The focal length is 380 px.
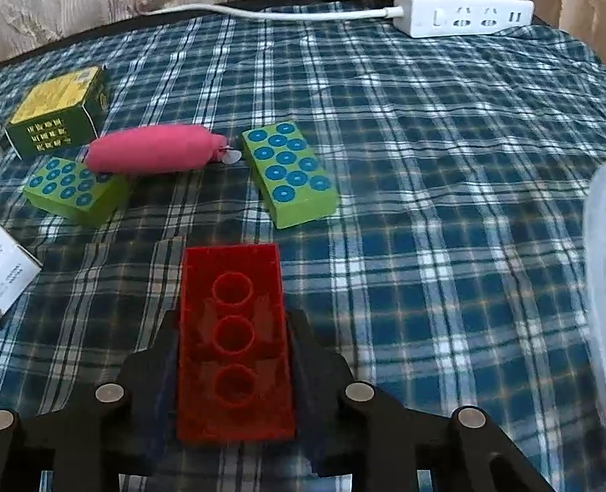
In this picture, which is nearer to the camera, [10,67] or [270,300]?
[270,300]

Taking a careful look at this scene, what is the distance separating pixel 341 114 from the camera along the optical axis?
22.6 centimetres

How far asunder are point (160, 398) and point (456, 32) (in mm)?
392

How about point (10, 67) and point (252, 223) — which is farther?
point (10, 67)

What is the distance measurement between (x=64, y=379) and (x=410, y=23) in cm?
36.9

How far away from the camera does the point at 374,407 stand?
75mm

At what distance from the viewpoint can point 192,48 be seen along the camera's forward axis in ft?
0.99

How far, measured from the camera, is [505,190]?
18.2cm

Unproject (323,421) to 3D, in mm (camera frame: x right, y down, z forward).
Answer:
(5, 37, 73)

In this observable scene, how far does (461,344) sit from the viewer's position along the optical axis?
5.33 inches

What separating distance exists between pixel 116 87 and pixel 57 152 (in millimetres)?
88

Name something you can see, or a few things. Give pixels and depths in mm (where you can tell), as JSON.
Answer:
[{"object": "red brick", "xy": [233, 344], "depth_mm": 108}, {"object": "green-and-yellow carton", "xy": [59, 114], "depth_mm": 193}, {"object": "clear plastic bowl", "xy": [604, 221]}, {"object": "checked tablecloth", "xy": [451, 221], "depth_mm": 170}]

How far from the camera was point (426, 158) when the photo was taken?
0.653 ft

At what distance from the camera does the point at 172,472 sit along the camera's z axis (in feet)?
0.35

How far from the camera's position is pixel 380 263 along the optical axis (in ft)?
0.52

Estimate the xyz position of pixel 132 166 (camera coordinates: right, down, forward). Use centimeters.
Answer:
(-8.2, -3.9, 16.6)

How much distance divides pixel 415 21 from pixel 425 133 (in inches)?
6.36

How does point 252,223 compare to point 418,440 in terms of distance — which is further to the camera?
point 252,223
